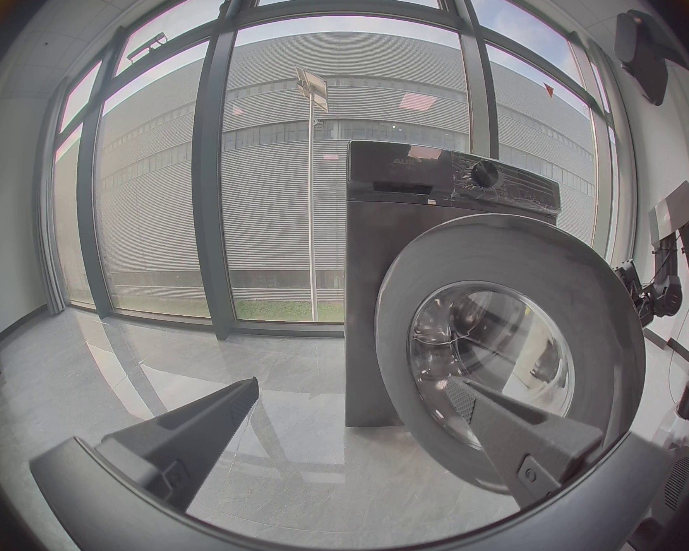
Does the spot at (252, 247) or the spot at (401, 433) sit farther from the camera?
spot at (252, 247)
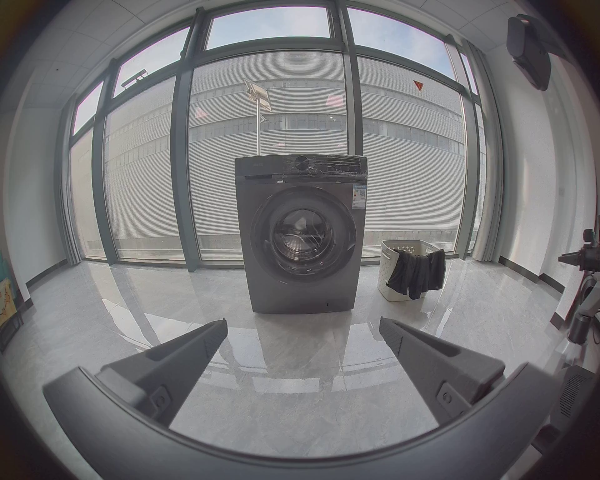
Does the spot at (255, 357) or the spot at (197, 113) sit farther from the camera?
spot at (197, 113)
